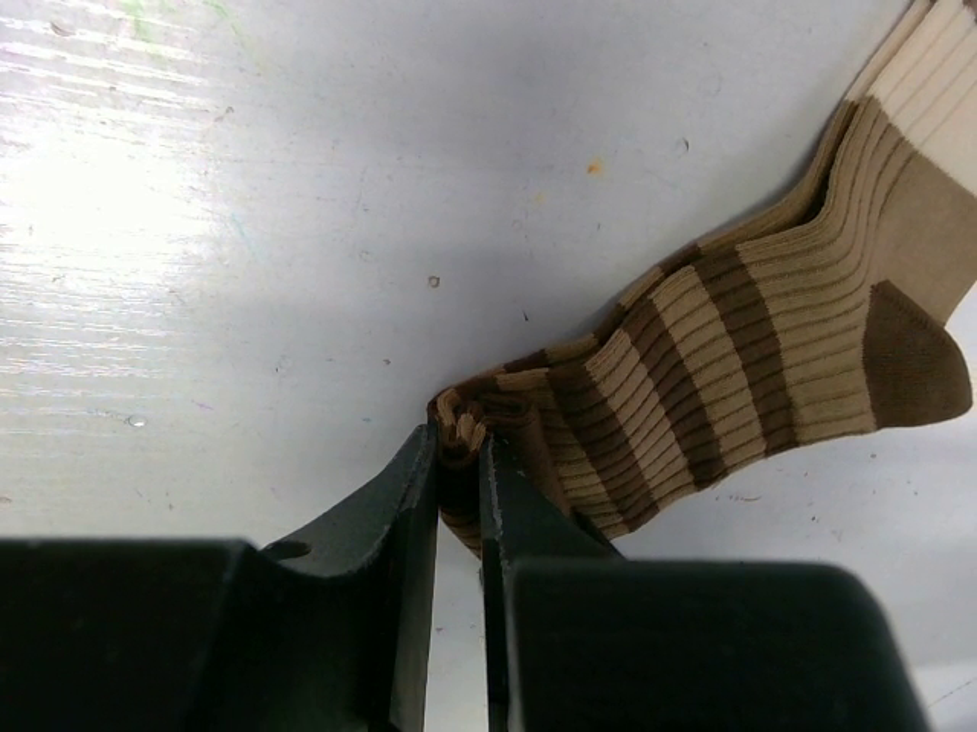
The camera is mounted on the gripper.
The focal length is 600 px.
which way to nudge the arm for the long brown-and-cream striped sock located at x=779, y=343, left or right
right

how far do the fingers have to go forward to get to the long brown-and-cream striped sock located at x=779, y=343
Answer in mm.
27 millimeters

